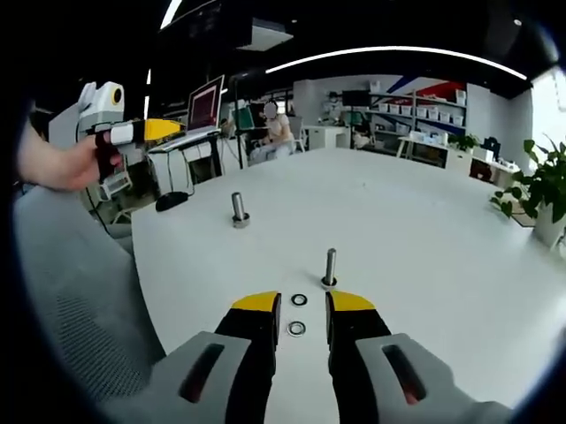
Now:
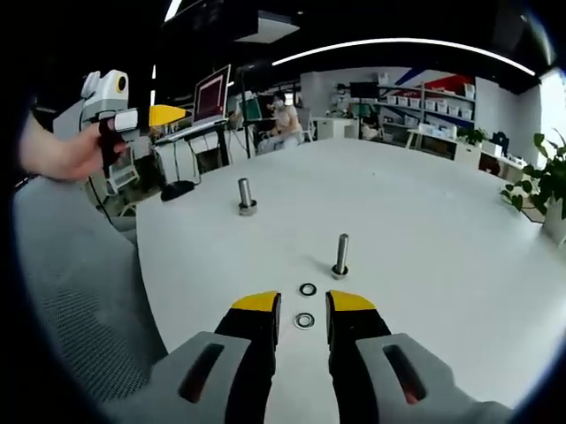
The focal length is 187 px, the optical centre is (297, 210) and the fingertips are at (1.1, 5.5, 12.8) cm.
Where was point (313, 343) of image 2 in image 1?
[307, 348]
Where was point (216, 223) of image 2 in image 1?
[210, 235]
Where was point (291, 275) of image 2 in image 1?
[283, 285]
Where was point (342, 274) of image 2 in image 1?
[331, 285]
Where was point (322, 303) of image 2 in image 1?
[313, 312]
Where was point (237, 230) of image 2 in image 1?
[231, 241]
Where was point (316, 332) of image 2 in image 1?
[308, 339]
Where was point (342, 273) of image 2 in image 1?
[331, 284]
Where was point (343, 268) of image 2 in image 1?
[332, 280]
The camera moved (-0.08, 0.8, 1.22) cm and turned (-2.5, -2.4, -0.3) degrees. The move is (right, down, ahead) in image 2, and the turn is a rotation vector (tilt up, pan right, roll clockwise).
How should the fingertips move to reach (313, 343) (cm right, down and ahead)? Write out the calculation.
Same point in image 1: (307, 348)
Lens distortion: too large to triangulate
Estimated depth ≈ 14.0 cm
Right of the camera ≈ 1.5 cm
Down from the camera ≈ 12.2 cm
Offset = (right, down, depth) - fingertips = (1.5, 12.2, 14.0) - (1.1, 5.5, 12.8) = (0.4, 6.7, 1.2) cm
Would the fingertips close on that exact spot? no
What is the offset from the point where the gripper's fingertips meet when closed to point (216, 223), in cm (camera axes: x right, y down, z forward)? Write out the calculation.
Same point in image 1: (210, 235)
Lens distortion: small
Corrected for the turn = (210, 235) rotated by (2.5, 2.4, 0.3) degrees = (220, 226)
Parallax in x = 220 - 216 = 4 px, too small to triangulate
Estimated depth ≈ 32.3 cm
Right of the camera ≈ -15.0 cm
Down from the camera ≈ 2.5 cm
Offset = (right, down, depth) - fingertips = (-15.0, 2.5, 32.3) - (1.1, 5.5, 12.8) = (-16.1, -3.0, 19.5) cm
Would the fingertips close on that exact spot? no
